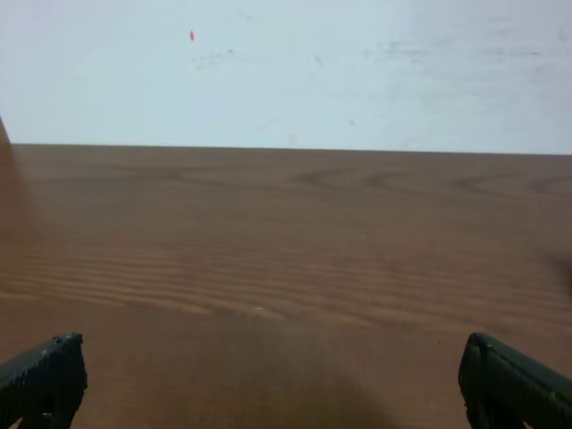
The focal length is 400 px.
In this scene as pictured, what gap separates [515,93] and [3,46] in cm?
73.3

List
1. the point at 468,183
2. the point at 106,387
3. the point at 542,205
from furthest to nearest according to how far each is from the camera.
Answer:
the point at 468,183
the point at 542,205
the point at 106,387

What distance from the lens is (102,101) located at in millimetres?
592

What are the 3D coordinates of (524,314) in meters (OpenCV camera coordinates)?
(0.192, 0.081, 0.324)

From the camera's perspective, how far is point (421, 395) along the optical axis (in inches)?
10.38

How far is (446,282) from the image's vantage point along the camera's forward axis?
0.355m

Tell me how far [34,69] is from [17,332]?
44.9 centimetres

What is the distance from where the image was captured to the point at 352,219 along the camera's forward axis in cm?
44.0

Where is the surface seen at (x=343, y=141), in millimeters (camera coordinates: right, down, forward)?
(84, -109, 591)

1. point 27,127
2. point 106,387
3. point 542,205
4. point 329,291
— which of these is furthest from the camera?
point 27,127

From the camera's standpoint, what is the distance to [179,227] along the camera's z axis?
43.1cm

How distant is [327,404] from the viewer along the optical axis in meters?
0.259

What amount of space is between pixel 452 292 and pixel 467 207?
152mm

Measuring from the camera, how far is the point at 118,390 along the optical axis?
0.264 m

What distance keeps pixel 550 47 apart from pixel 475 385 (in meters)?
0.555

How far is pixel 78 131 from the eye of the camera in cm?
62.3

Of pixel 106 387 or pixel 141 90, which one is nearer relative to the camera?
pixel 106 387

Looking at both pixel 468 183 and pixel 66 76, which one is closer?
pixel 468 183

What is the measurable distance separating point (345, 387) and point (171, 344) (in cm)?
13.3

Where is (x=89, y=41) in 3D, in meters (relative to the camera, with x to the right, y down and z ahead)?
(-0.282, -0.247, 0.547)

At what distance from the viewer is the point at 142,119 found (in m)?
0.602

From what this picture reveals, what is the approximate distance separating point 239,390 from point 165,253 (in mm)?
174

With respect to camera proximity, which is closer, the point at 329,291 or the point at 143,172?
the point at 329,291
